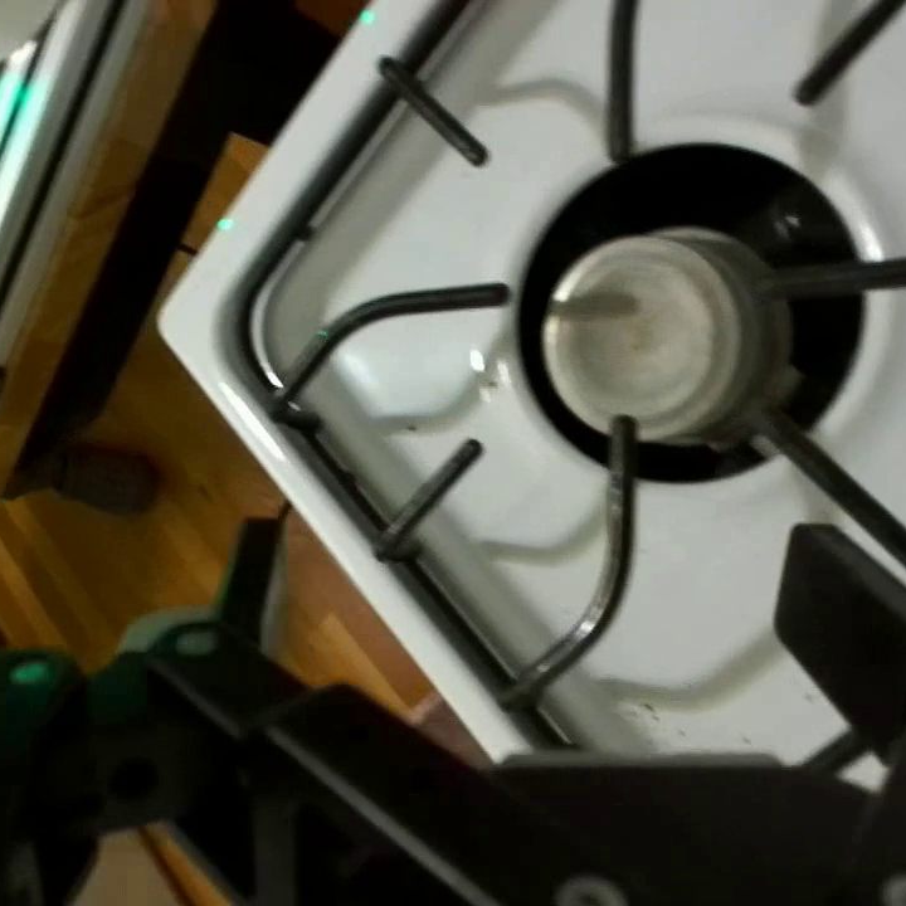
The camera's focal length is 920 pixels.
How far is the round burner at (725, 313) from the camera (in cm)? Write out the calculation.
True span ≈ 10.0 cm
Edge pixels: (519, 313), (862, 313)
Span in pixels = 862 - 519 = 343 px
Distance = focal length * true span / span in pixels = 920 * 10.0 / 343 = 26.8 cm
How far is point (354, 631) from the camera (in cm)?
146.1
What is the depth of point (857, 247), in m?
0.259
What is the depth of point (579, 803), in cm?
8.8
